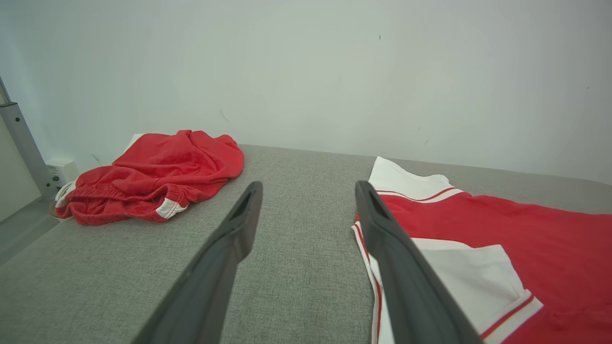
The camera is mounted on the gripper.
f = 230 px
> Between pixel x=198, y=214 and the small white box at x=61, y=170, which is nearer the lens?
Pixel x=198, y=214
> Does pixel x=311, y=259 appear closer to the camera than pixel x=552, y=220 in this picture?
Yes
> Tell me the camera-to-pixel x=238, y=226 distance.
Approx. 81 mm
